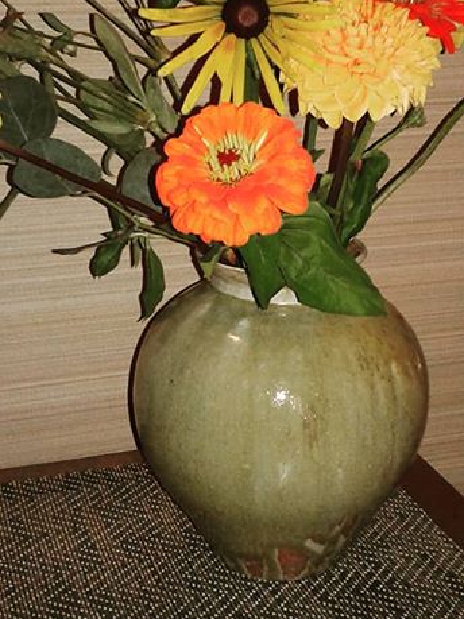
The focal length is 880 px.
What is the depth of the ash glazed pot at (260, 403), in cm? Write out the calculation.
Edge pixels: (242, 273), (244, 571)
Physical span ≈ 22.1 cm
Span in pixels = √((244 − 242)² + (571 − 273)²) = 298 px
Depth = focal length × physical span / span in pixels = 880 × 22.1 / 298 = 65.3 cm
